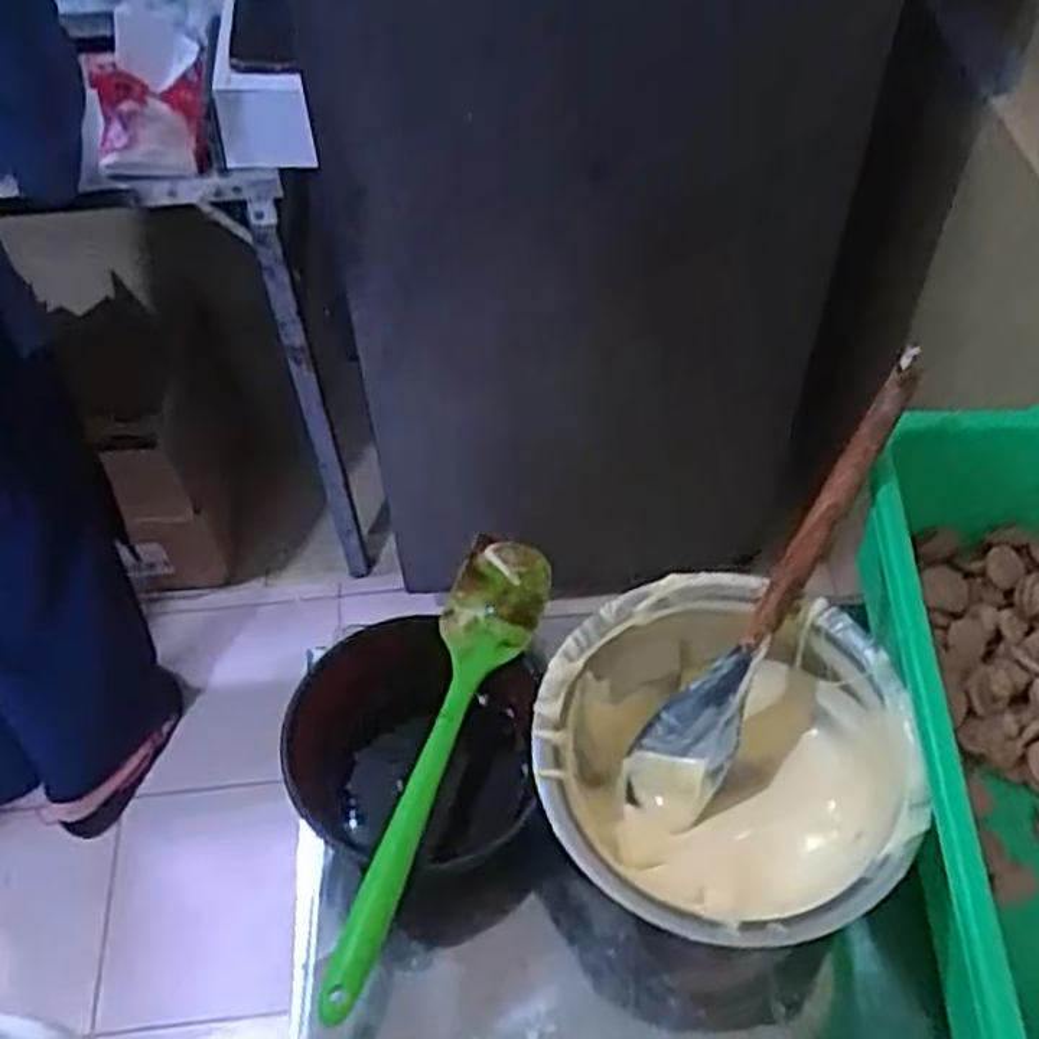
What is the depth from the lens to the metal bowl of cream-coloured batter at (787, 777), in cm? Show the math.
Opposite edges: (533, 767), (926, 767)
Actual size across the line of sight ≈ 21.4 cm
Apparent size = 926 − 533 = 393 px
Focal length ≈ 1010 px
Depth = focal length × actual size / apparent size = 1010 × 21.4 / 393 = 55.0 cm
